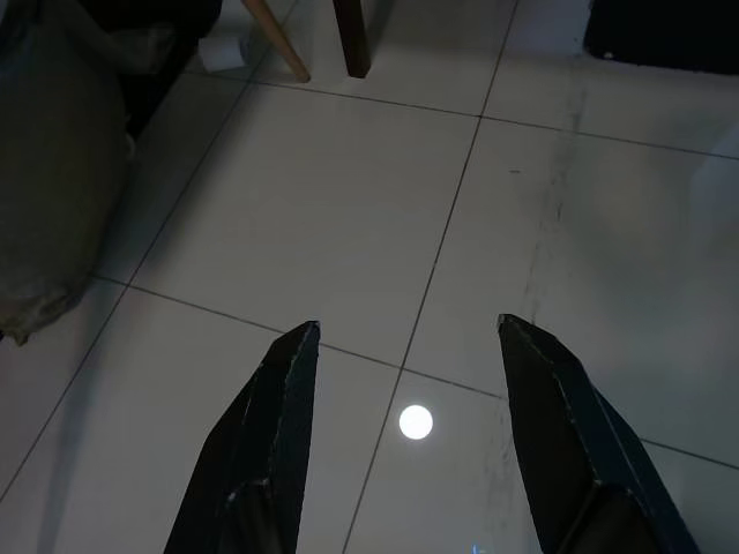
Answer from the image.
the point at (224, 59) depth from viewpoint (cm) ... 108.0
camera range gap the point at (351, 22) over the point at (453, 330) (cm) ... 14.3
Distance (the point at (351, 22), the point at (453, 330)) (cm) ... 63.6
distance from camera to the point at (140, 359) (cm) ... 84.2
the point at (529, 154) or the point at (443, 476) in front ... point at (443, 476)
